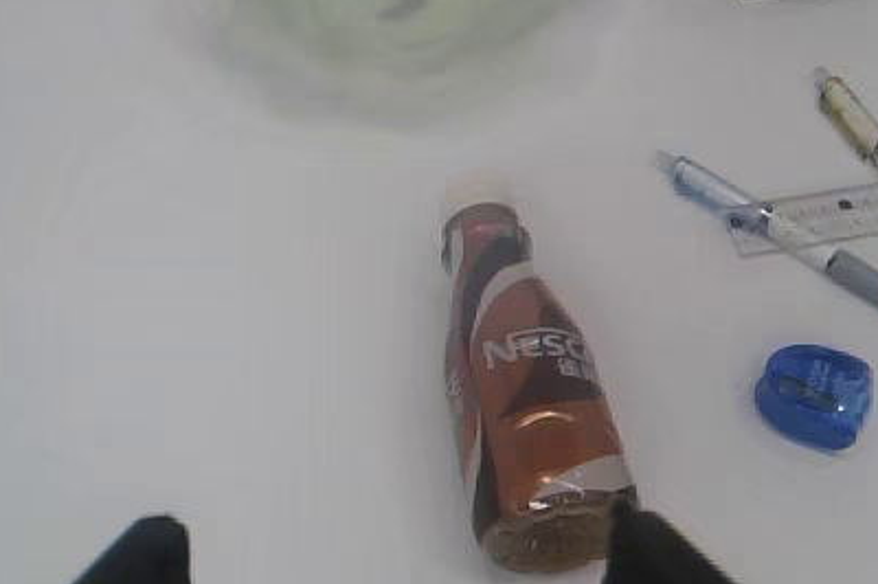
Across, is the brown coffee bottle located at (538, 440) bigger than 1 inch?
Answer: yes
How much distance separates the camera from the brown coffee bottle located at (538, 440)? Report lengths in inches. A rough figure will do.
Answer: 14
